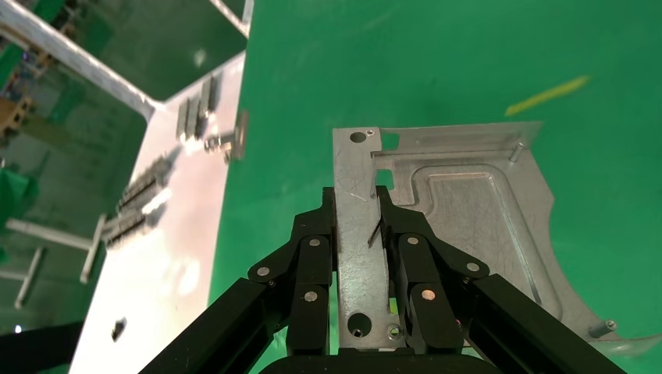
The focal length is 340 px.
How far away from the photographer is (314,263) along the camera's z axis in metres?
0.111

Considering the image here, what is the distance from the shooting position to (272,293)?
10.6 centimetres

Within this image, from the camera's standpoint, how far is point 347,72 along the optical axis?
0.360 m

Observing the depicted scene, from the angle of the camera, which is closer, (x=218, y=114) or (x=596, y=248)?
(x=596, y=248)

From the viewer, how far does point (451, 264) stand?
0.358 feet

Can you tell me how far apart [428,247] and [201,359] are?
0.075m

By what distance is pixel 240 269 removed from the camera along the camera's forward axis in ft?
1.042

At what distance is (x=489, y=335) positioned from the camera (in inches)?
3.88

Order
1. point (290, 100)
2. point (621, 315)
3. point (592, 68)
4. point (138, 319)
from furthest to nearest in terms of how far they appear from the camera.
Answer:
point (138, 319) → point (290, 100) → point (592, 68) → point (621, 315)

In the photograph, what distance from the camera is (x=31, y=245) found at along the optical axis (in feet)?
8.482

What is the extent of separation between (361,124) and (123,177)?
2658 millimetres

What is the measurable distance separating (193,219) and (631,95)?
1.885 feet

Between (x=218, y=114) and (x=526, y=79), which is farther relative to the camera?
(x=218, y=114)

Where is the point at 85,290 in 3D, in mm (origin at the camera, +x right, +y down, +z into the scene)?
(-1542, 621, 2105)

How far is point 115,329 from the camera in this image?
564 mm

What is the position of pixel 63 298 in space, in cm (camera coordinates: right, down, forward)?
(-175.0, 70.3, 219.5)

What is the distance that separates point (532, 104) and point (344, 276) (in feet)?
0.649

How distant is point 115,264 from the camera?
2.146 feet

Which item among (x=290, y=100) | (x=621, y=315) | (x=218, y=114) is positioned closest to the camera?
(x=621, y=315)

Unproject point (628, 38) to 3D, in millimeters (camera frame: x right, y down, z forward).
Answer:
(196, -101, 223)

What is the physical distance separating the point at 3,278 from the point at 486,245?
135.28 inches

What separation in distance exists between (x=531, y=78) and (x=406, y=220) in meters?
0.189

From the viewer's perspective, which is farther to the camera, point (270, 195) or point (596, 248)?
point (270, 195)
